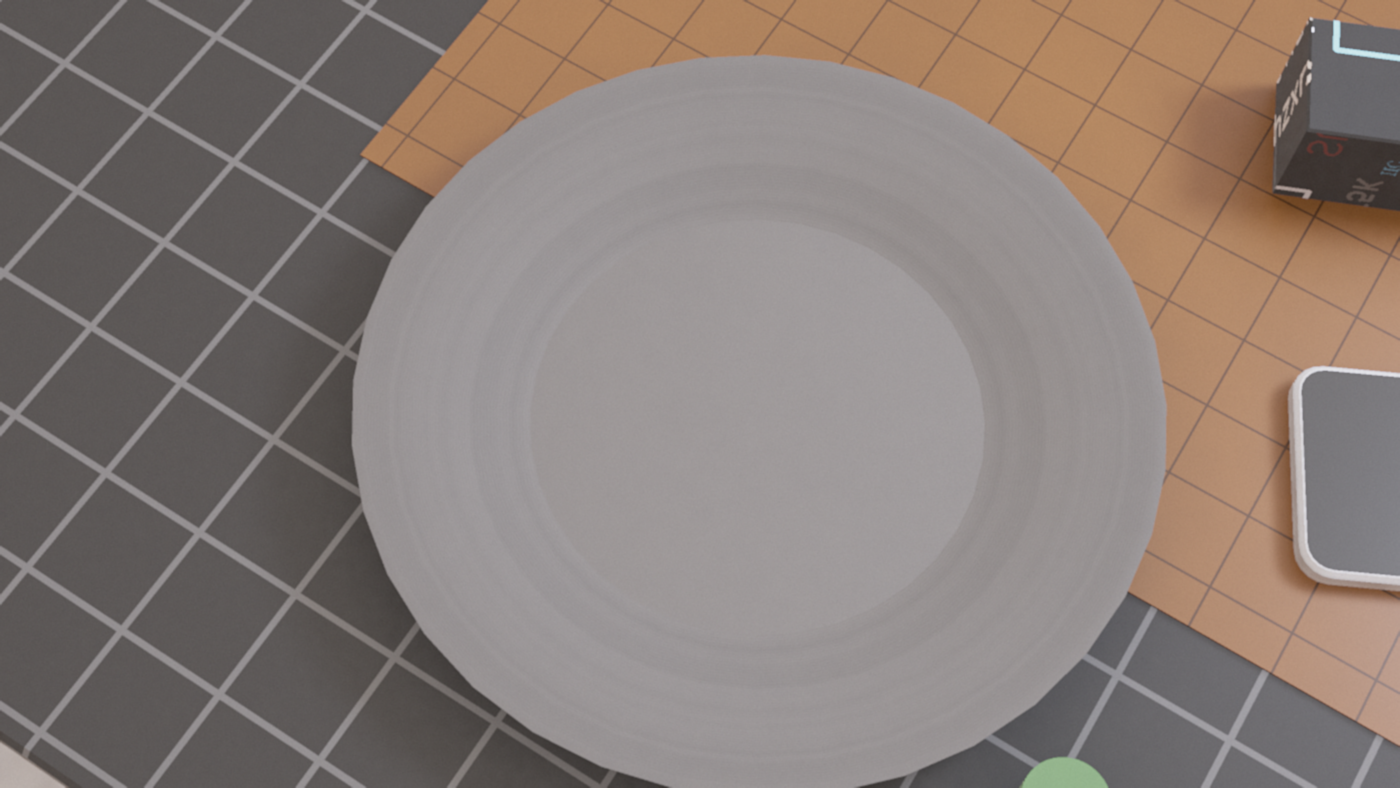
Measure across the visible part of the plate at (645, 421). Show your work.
Physical size ~ 23.8 cm
Edge pixels: (353, 421), (1165, 421)
Size in the image = 1165 - 353 = 812 px
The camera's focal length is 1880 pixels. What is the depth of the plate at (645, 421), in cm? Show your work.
Depth = focal length * physical size / size in the image = 1880 * 23.8 / 812 = 55.1 cm
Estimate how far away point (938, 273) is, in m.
0.591
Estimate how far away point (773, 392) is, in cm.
57.6
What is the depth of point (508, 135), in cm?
59.3
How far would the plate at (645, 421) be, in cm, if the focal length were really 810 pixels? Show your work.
Depth = focal length * physical size / size in the image = 810 * 23.8 / 812 = 23.7 cm
